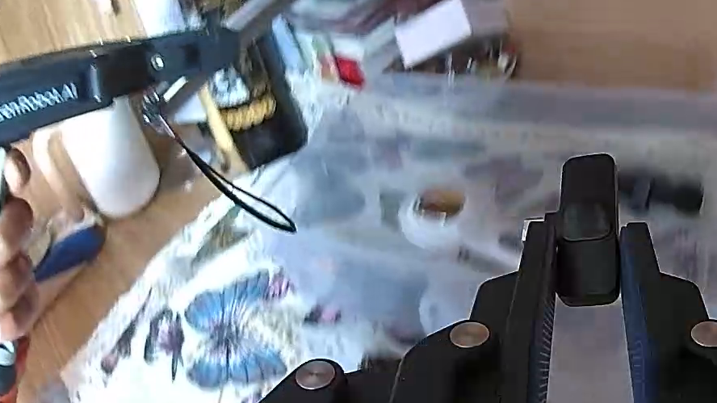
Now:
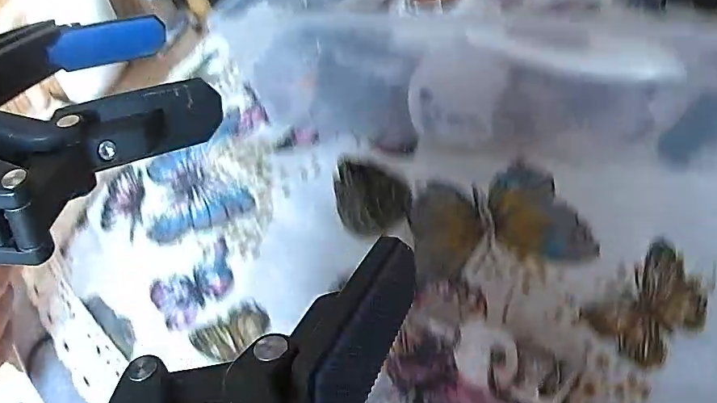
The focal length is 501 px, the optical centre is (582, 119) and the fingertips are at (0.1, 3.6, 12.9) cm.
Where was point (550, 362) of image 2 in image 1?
out of view
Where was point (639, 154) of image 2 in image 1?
[611, 363]
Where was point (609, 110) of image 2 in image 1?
[587, 324]
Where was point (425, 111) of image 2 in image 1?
[433, 321]
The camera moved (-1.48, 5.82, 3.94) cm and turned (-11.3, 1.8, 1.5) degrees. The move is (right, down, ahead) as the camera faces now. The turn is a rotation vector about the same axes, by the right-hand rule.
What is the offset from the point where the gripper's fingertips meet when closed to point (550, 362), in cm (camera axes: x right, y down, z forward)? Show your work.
Match in image 1: out of view, so can't triangulate
Estimated depth ≈ 14.9 cm
Right of the camera ≈ -1.1 cm
Down from the camera ≈ 7.9 cm
Offset = (right, down, depth) - fingertips = (-1.1, 7.9, 14.9) - (0.1, 3.6, 12.9) = (-1.2, 4.3, 2.0) cm
Is that point where the fingertips would close? no
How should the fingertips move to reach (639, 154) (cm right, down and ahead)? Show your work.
Match in image 1: (611, 363)
Lens distortion: too large to triangulate
Estimated depth ≈ 19.9 cm
Right of the camera = (x - centre x) × depth / focal length = (639 - 582) × 19.9 / 501 = 2.3 cm
Down from the camera = (y - centre y) × depth / focal length = (154 - 119) × 19.9 / 501 = 1.4 cm
Offset = (right, down, depth) - fingertips = (2.3, 1.4, 19.9) - (0.1, 3.6, 12.9) = (2.2, -2.2, 7.0) cm
Is that point where the fingertips would close? no
